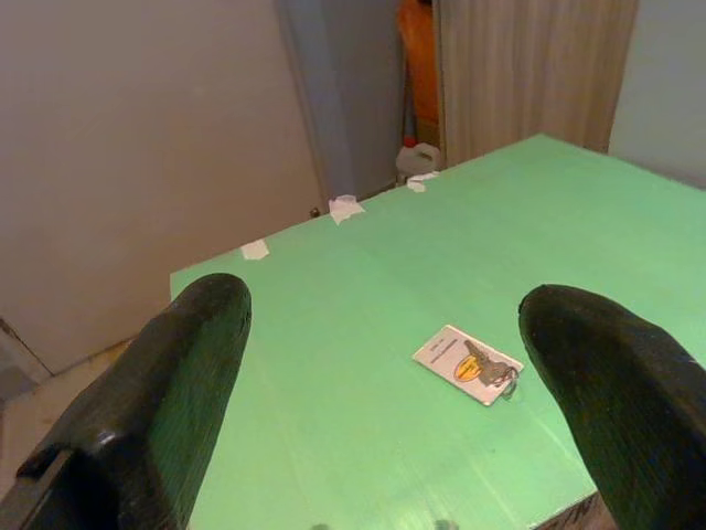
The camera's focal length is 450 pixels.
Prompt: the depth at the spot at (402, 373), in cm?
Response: 38.0

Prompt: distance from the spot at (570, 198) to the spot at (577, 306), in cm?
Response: 52.5

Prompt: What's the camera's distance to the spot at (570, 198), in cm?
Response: 55.0

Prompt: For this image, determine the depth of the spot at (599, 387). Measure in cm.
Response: 7.5

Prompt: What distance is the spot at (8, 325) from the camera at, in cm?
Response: 99.0

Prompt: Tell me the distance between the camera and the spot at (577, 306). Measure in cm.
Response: 8.4

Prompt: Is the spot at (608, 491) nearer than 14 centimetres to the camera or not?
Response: yes

